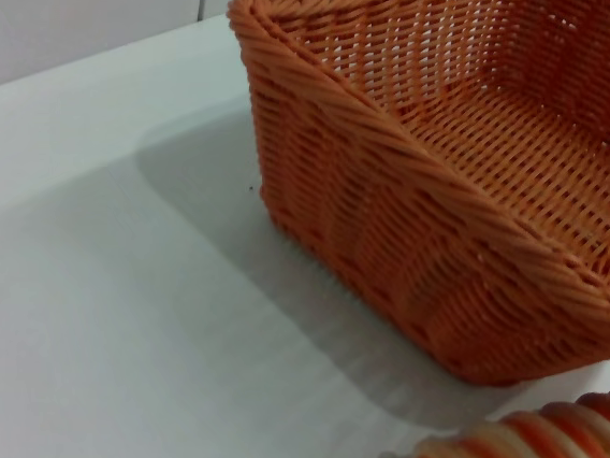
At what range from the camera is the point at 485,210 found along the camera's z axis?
7.26 inches

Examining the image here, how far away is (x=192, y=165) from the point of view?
0.315 metres

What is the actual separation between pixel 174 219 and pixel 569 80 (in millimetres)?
264

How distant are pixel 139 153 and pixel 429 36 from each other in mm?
166

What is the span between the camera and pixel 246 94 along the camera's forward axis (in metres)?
0.369

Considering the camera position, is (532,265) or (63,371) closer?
(532,265)

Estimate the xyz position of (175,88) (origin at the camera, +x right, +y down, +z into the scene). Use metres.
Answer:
(-0.070, -0.076, 0.356)

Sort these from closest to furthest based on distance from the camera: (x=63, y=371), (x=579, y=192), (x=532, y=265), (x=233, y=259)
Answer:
1. (x=532, y=265)
2. (x=63, y=371)
3. (x=233, y=259)
4. (x=579, y=192)

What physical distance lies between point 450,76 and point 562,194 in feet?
0.305

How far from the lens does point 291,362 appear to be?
24.9 cm

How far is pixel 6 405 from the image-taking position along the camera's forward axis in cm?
21.2

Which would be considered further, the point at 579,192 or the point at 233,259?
the point at 579,192

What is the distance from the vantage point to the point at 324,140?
22.8 centimetres

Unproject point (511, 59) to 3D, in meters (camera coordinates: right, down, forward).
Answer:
(0.131, -0.107, 0.416)

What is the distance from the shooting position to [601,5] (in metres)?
0.387

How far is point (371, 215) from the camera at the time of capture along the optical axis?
0.231m

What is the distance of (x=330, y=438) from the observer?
232mm

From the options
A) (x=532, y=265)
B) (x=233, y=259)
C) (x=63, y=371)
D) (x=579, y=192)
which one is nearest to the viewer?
(x=532, y=265)

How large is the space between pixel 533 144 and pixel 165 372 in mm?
251

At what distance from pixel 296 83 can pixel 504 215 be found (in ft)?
0.258

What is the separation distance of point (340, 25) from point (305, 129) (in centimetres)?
8.8

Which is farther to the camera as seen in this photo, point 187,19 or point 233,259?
point 187,19

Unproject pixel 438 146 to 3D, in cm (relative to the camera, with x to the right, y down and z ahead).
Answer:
(7.2, -4.5, 35.4)
